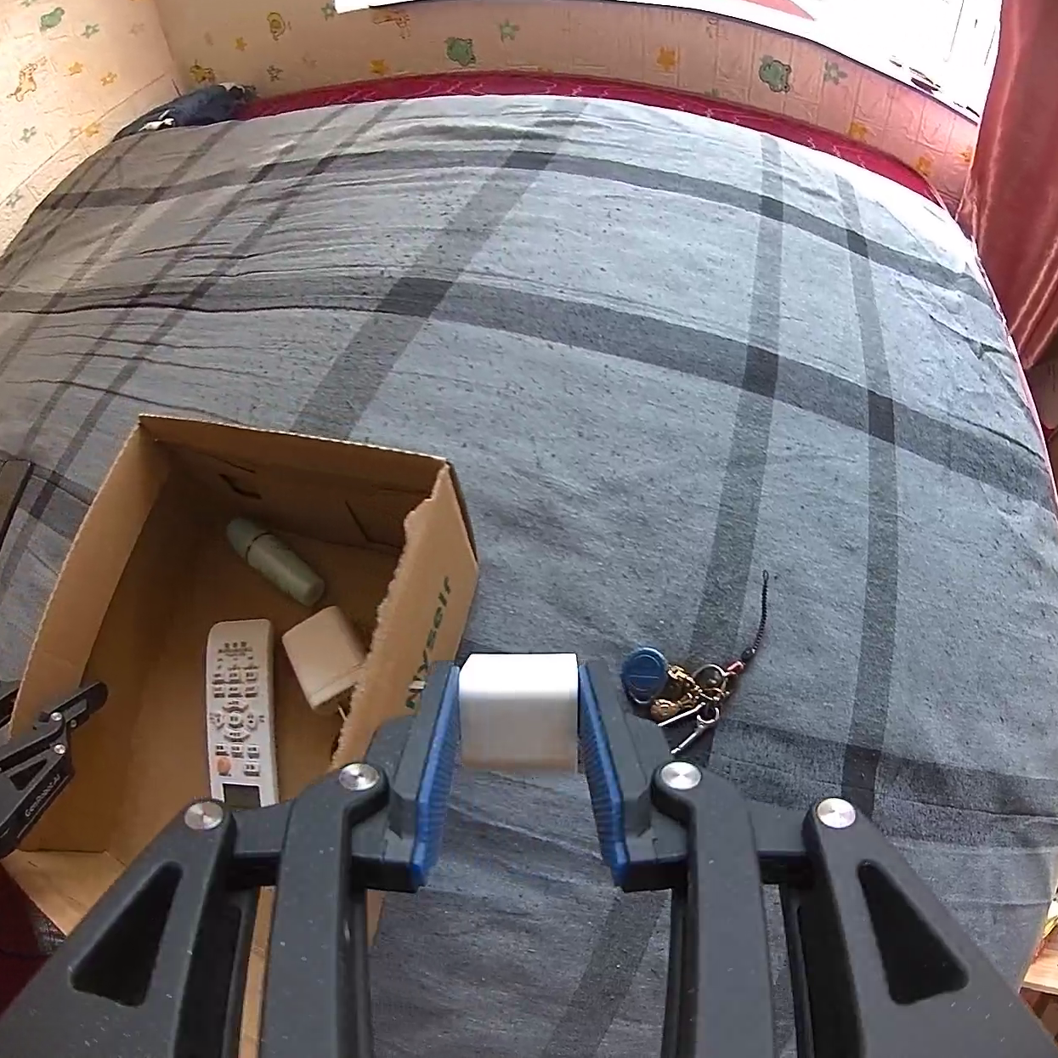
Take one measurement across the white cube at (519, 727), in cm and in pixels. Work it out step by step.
True size ≈ 3.0 cm
Edges: (519, 654), (519, 772)
Size in pixels = 772 − 654 = 118 px
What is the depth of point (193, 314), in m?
0.474
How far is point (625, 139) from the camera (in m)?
0.547
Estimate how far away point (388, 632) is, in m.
0.190
